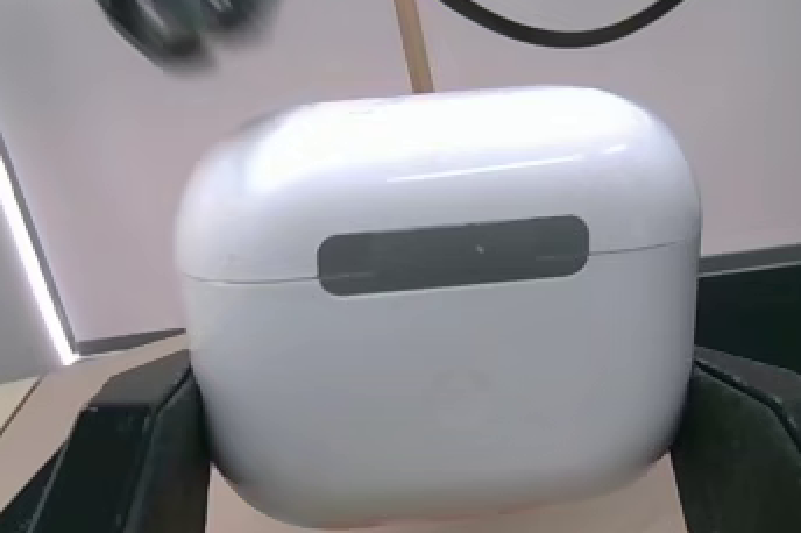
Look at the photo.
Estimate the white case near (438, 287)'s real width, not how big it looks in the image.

1.9 in

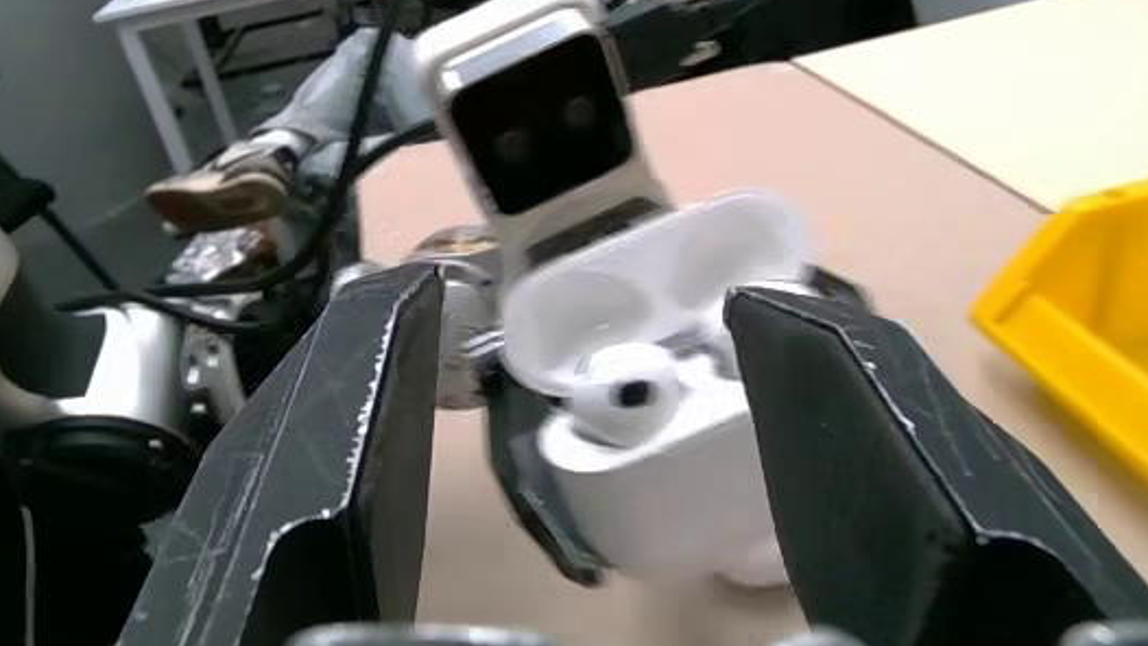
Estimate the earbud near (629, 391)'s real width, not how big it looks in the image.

0.7 in

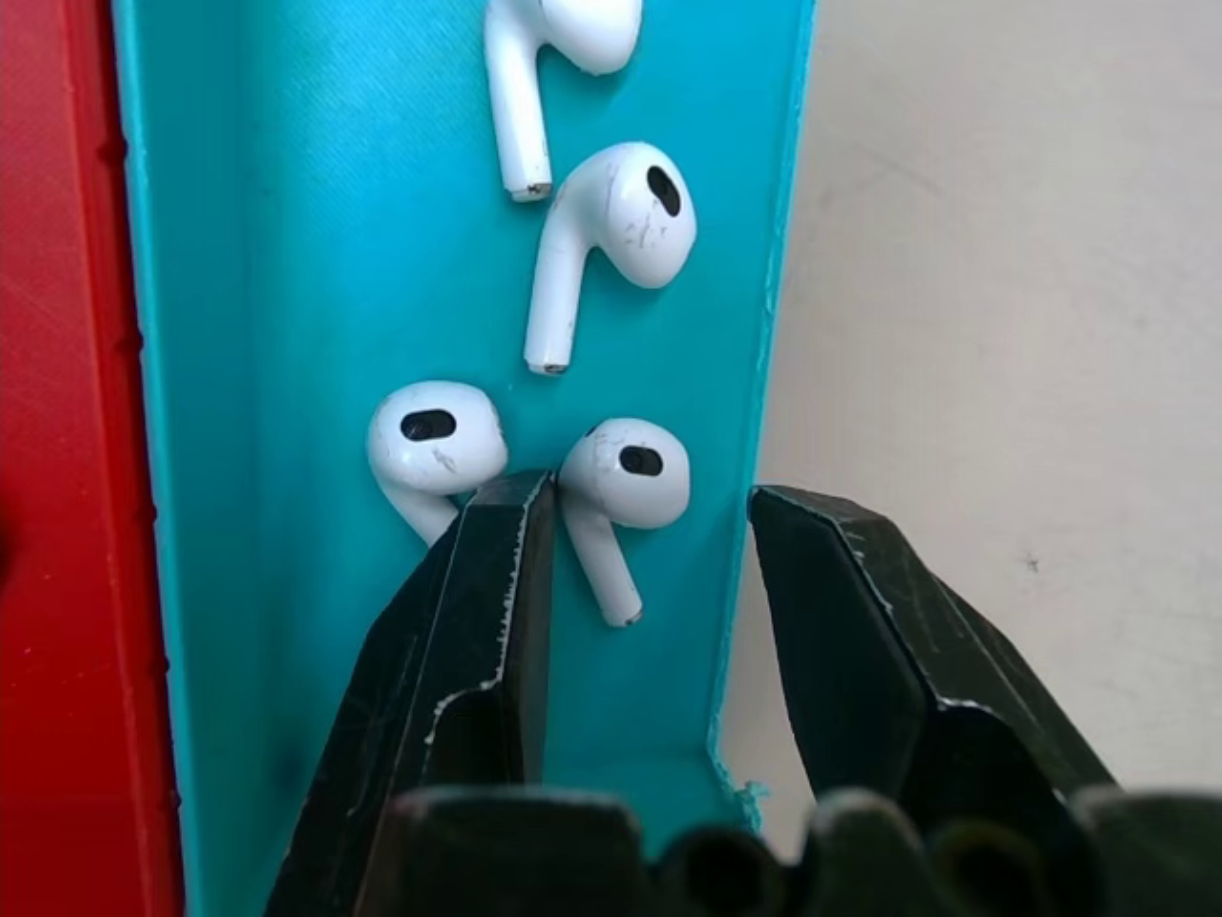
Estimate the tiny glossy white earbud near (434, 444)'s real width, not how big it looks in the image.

0.7 in

